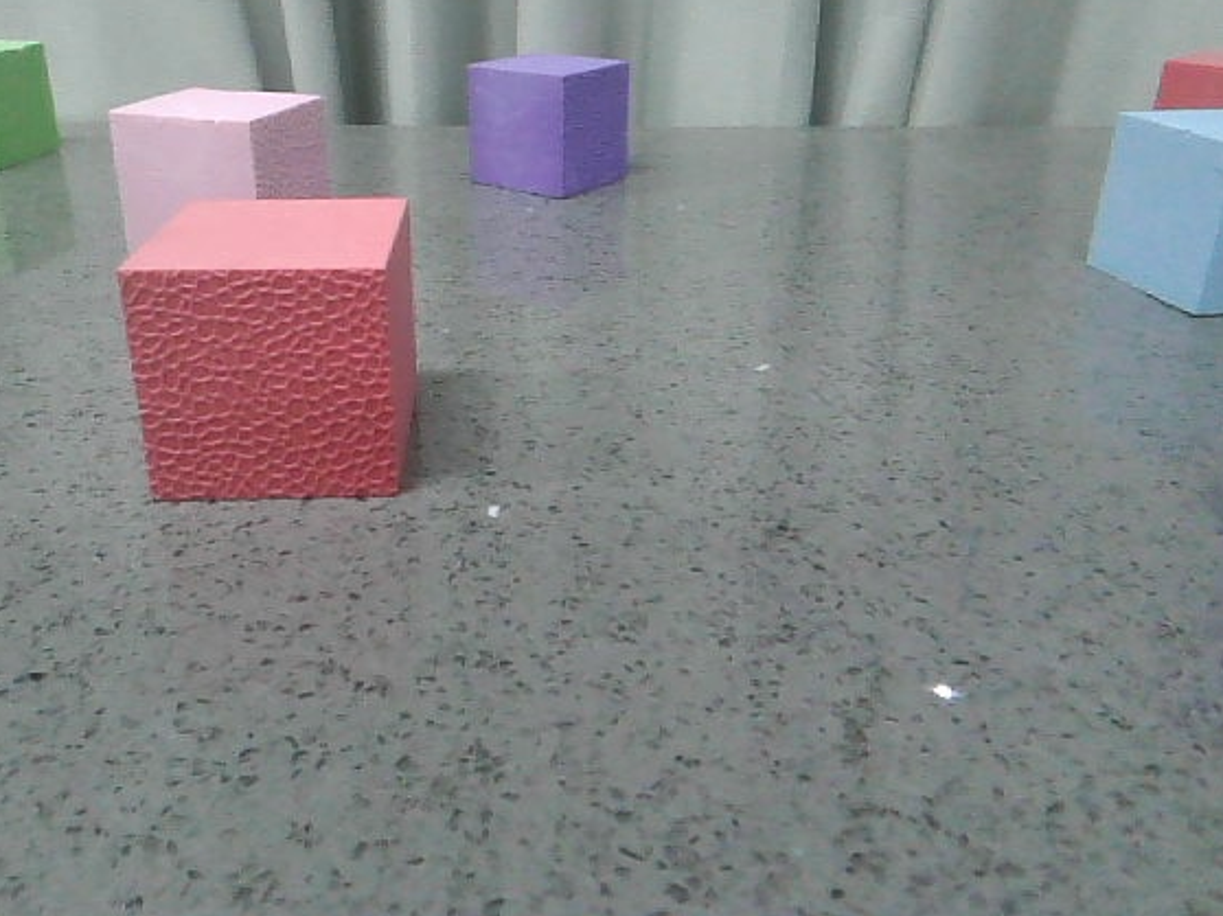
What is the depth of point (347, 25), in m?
0.787
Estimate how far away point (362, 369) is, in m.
0.254
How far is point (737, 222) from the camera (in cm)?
71.4
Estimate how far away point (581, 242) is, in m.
0.554
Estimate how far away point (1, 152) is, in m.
0.573
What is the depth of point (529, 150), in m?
0.530
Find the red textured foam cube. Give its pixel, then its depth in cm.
(275, 340), 25.0 cm
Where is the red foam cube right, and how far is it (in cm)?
(1182, 84), 54.5 cm
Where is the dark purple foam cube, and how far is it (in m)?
(555, 128), 0.518 m
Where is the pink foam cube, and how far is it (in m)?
(202, 145), 0.410 m
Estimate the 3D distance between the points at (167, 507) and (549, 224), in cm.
31.0
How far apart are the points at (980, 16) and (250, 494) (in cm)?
59.6
